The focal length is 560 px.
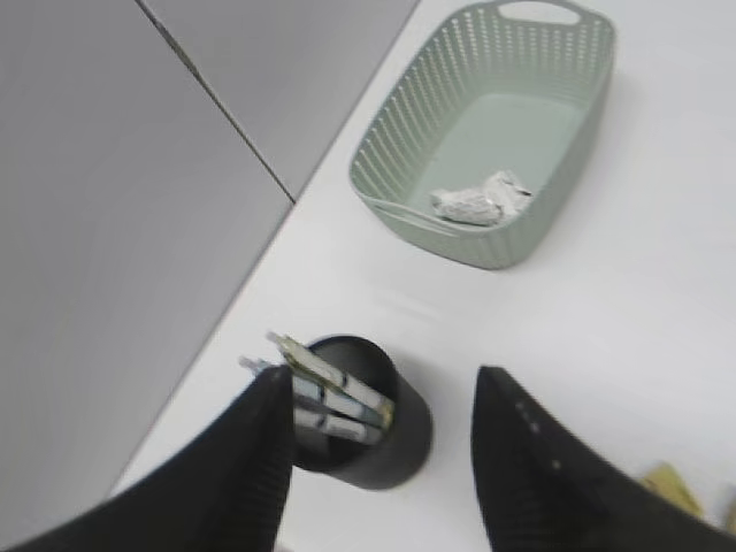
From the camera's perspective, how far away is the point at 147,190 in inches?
16.24

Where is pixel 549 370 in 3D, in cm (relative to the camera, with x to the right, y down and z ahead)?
(12.6, 8.1, 39.6)

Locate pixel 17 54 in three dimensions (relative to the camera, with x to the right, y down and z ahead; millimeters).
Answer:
(-193, -110, 314)

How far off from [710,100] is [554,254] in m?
0.18

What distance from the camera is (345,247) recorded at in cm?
50.2

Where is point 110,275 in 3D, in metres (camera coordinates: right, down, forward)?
(-0.184, 0.015, 0.407)

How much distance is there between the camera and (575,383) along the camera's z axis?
15.22 inches

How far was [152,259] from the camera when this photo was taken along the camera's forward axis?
434mm

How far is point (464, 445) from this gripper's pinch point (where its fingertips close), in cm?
29.4

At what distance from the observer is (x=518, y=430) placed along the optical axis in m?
0.09

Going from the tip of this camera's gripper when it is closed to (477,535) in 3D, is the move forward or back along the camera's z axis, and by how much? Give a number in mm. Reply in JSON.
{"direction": "forward", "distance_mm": 243}

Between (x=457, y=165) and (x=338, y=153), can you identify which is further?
(x=338, y=153)

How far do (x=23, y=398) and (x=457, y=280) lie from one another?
12.46 inches

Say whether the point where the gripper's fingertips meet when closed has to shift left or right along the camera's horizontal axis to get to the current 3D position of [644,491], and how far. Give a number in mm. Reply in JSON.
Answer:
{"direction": "right", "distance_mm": 33}

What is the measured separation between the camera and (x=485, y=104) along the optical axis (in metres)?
0.52

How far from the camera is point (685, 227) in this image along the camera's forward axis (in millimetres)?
412

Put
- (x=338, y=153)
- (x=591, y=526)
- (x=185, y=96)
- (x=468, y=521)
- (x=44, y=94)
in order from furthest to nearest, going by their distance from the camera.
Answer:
(x=338, y=153) → (x=185, y=96) → (x=468, y=521) → (x=44, y=94) → (x=591, y=526)

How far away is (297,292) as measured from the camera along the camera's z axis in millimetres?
496

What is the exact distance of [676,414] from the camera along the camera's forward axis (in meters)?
0.36

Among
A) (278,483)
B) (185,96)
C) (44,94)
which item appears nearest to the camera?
(278,483)

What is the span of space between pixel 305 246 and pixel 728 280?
1.082ft

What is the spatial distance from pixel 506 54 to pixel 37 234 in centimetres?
38.5

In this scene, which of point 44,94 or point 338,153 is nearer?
point 44,94

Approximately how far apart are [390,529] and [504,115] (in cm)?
35.1

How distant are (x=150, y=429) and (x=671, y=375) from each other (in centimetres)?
40.2

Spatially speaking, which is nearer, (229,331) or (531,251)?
(531,251)

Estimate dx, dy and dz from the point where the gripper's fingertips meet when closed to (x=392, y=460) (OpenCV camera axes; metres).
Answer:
(0.012, 0.089, 0.223)
